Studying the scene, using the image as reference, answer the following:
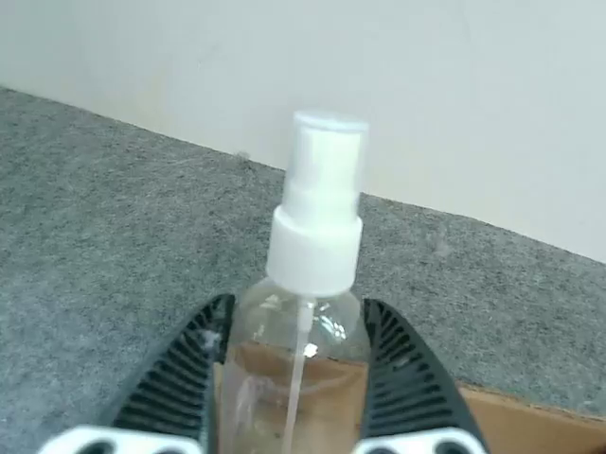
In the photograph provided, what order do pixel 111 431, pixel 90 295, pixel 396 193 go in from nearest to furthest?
pixel 111 431
pixel 90 295
pixel 396 193

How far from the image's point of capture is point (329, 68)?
0.258 m

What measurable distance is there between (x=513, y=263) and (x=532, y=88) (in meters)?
0.101

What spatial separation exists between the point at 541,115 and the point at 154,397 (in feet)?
0.750

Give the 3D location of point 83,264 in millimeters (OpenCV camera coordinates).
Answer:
(-130, 21, 243)

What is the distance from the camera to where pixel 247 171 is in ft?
1.023

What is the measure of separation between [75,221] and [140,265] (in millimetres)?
59

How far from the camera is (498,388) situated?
0.662 ft

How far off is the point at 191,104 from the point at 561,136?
9.64 inches

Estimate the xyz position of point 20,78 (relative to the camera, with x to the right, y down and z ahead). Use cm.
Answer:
(-26.1, -13.3, 38.0)

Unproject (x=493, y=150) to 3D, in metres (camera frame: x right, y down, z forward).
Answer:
(0.105, -0.045, 0.249)

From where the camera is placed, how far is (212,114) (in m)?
0.318

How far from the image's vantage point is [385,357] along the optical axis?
0.326 ft

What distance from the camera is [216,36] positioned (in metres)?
0.275

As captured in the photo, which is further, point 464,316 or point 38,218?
point 38,218

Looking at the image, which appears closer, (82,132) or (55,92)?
(82,132)

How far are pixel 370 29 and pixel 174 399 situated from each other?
214 millimetres

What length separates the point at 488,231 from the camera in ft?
0.901

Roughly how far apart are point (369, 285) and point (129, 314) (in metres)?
0.129

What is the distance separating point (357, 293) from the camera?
23.8 cm

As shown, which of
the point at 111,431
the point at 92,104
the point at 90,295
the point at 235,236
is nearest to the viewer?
the point at 111,431

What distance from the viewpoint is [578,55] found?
8.00 inches

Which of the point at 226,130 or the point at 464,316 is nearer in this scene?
the point at 464,316
